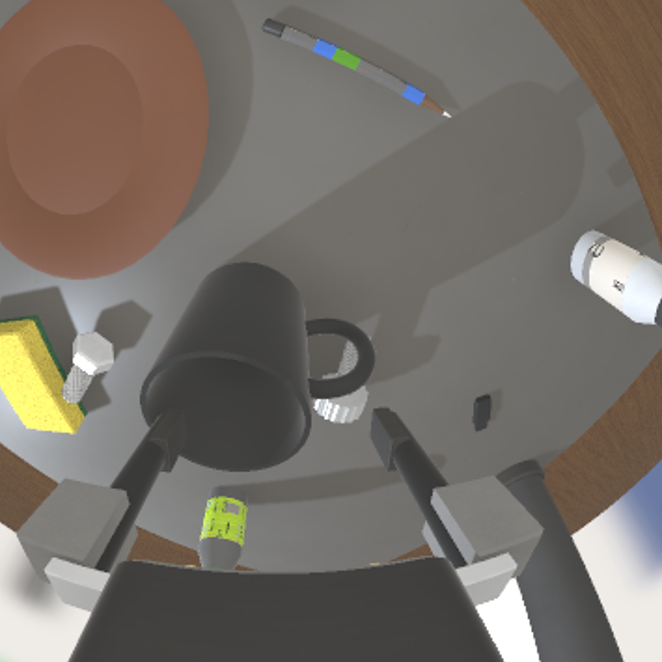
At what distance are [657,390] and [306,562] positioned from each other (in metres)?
2.618

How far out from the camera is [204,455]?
0.569 feet

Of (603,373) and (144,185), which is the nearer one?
(144,185)

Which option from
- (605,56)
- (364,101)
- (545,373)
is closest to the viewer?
(364,101)

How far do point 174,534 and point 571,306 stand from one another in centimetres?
55.2

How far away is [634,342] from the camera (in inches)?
12.08

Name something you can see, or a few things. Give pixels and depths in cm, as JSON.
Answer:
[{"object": "mug", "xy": [237, 394], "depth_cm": 22.3}, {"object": "pencil", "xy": [351, 62], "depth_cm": 15.1}, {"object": "plug", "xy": [482, 411], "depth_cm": 30.4}, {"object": "bolt", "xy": [347, 403], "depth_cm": 24.2}, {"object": "plate", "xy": [86, 127], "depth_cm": 15.1}, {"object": "bottle", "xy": [222, 528], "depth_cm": 29.9}]

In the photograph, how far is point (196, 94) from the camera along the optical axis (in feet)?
0.479

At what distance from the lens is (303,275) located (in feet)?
0.737

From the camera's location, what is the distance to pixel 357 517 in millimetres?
399

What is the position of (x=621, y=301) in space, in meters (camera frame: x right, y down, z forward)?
(0.208, -0.011, 0.191)

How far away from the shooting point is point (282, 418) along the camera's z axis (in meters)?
0.194

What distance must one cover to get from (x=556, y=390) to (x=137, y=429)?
423mm

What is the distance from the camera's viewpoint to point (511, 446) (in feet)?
1.174

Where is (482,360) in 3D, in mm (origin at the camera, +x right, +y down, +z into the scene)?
(128, 28, 281)

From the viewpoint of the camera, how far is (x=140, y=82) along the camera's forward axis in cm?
14.3

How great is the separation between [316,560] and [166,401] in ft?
1.466

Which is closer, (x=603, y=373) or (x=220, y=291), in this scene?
(x=220, y=291)
